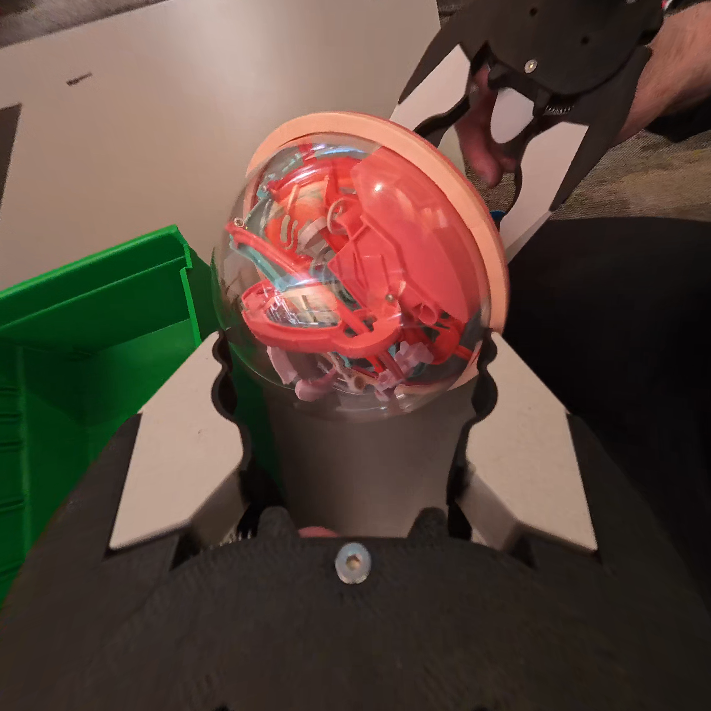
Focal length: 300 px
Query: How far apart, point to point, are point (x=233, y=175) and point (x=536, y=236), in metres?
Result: 0.372m
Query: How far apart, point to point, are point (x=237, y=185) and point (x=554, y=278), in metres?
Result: 0.375m
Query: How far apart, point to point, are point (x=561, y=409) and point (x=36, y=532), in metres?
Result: 0.368m
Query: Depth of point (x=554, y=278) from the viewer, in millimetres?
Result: 344mm
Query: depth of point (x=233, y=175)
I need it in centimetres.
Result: 33.6cm
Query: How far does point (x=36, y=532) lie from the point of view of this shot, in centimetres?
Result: 23.6cm
